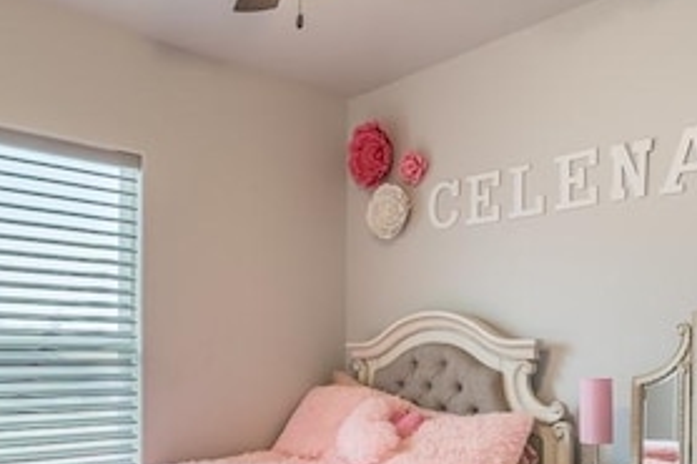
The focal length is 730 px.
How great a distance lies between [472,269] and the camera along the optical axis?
3.34 meters

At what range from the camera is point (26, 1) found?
9.98ft

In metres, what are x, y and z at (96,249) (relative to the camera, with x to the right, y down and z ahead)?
(-1.08, 0.09, 3.13)

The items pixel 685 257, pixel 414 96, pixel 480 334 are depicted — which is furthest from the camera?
pixel 414 96

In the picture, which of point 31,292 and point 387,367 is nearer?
point 31,292

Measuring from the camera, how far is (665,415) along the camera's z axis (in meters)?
2.54

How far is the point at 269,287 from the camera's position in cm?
363

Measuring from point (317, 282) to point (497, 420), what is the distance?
1.37 m

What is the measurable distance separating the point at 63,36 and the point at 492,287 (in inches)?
82.1

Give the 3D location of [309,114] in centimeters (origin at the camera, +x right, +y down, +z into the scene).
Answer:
(-20, -59, 395)

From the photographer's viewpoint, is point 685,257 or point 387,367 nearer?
point 685,257

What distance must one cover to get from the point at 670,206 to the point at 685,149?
0.68 ft

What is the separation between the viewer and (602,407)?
99.5 inches

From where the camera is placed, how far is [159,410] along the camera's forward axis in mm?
3155

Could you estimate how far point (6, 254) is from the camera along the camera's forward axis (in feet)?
9.45

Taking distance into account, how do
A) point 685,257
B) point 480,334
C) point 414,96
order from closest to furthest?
point 685,257 < point 480,334 < point 414,96

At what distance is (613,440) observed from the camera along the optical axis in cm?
263

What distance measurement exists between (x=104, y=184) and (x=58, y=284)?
1.60 feet

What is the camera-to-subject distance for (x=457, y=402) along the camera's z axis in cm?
311

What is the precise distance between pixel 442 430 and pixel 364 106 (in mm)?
1888

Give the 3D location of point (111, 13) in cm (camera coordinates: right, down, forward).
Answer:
(-98, -87, 317)

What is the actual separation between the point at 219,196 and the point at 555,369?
1738 mm
